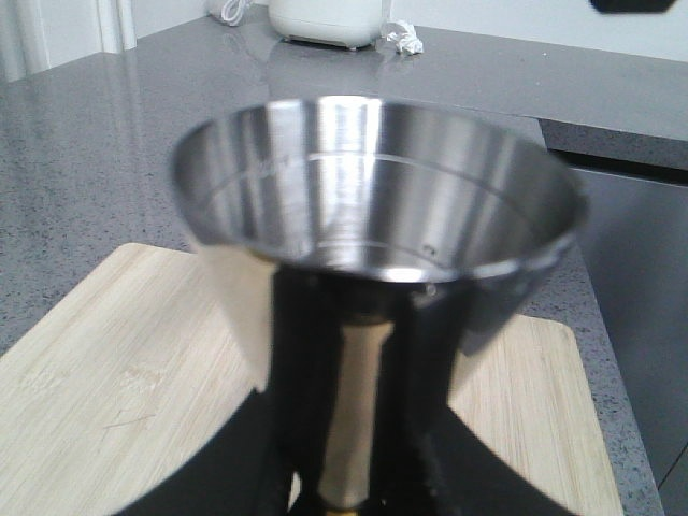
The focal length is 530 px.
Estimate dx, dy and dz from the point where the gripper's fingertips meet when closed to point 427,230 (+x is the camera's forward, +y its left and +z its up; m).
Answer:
(0.002, -0.019, 0.034)

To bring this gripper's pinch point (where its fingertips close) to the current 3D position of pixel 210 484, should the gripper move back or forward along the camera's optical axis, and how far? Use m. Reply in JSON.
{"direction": "back", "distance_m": 0.052}

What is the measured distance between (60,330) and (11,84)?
481 mm

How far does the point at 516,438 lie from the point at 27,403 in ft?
0.69

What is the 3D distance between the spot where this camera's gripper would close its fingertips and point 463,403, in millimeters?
152

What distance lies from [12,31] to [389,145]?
67.4 centimetres

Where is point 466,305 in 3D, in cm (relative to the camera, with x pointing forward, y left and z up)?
(6.0, -1.4, -0.8)

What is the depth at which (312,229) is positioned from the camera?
0.12m

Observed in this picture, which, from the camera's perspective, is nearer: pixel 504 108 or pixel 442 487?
pixel 442 487

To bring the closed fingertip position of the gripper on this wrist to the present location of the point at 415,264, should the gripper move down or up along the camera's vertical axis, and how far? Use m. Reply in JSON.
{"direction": "up", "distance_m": 0.026}

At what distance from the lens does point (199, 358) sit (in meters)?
0.26

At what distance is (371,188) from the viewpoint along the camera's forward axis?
0.392ft

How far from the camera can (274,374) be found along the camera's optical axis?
70 millimetres

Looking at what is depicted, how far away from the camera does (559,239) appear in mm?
88

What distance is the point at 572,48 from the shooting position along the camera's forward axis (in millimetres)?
1150

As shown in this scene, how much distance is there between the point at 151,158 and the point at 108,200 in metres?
0.08

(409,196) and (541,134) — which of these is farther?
(541,134)

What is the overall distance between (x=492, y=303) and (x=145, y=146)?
50.0 centimetres

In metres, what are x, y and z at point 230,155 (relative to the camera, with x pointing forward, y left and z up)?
(0.101, 0.022, 0.015)

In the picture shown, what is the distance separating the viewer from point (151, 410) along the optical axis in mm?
231

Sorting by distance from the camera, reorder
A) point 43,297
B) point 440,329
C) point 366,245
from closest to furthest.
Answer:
point 440,329 < point 366,245 < point 43,297

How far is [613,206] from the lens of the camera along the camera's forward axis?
2.344 ft

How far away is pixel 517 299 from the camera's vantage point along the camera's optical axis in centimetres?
6.8

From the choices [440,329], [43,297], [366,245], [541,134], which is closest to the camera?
[440,329]

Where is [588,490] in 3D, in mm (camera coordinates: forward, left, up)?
(218, -99, -103)
